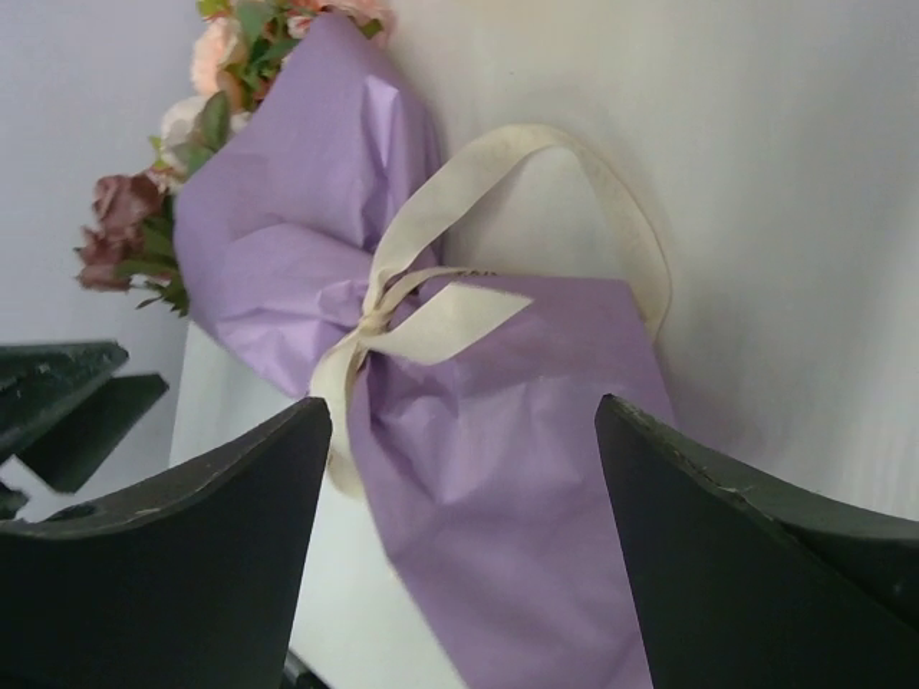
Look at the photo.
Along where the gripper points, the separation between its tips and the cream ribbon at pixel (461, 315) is 0.07 m.
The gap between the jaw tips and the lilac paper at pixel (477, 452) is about 0.08 m.
